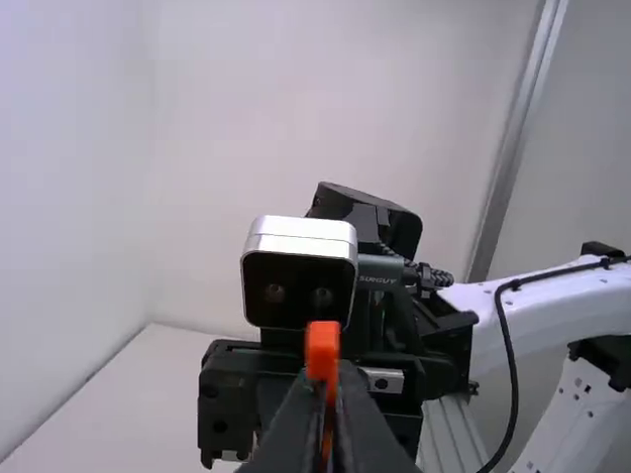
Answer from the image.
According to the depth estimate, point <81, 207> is 72.5 centimeters from the camera.
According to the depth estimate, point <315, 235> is 14.9 centimeters from the camera.
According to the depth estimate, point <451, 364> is 26.2 centimeters from the camera.
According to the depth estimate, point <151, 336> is 98.6 centimeters from the camera.
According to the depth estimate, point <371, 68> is 83.3 centimeters from the camera.
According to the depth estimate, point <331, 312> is 15.7 centimeters from the camera.
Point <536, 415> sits 90.0 centimeters from the camera.
